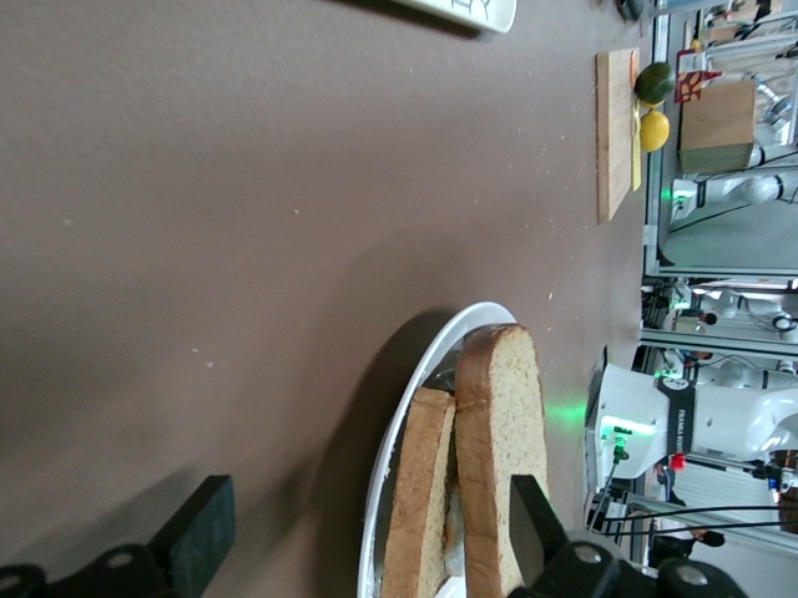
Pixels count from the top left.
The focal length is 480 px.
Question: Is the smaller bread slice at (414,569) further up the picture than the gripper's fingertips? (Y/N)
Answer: N.

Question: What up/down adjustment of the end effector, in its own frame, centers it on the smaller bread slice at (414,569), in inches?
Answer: The gripper should go 2.2 inches down.

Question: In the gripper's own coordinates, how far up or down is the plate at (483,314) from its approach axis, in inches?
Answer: It's 1.8 inches up.

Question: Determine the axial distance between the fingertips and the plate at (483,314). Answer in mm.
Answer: Around 115 millimetres to go.

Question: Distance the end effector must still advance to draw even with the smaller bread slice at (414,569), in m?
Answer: Roughly 0.039 metres.

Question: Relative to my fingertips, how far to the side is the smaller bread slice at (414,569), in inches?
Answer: From here, 0.6 inches to the right.

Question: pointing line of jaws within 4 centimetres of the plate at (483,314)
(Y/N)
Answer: N

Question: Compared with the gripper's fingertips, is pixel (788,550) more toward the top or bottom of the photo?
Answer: Pixel (788,550) is nearer the bottom of the photo than the gripper's fingertips.

